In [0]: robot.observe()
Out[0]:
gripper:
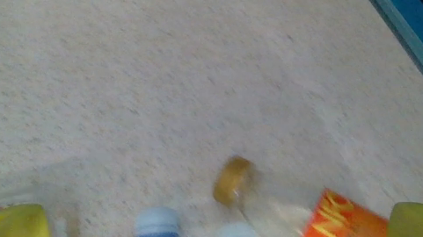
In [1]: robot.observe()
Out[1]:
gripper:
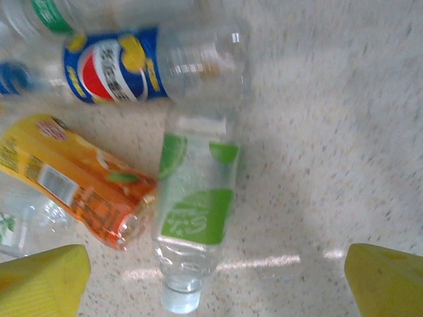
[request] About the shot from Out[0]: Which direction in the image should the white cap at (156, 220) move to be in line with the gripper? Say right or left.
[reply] Right.
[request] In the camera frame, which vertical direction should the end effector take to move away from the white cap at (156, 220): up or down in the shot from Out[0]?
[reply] Up.
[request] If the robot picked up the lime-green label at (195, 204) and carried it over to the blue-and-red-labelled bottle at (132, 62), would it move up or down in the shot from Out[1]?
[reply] Up.
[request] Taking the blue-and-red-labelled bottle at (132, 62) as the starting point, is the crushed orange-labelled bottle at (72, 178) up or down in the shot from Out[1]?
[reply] Down.
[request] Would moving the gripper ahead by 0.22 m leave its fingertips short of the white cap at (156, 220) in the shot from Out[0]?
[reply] No.
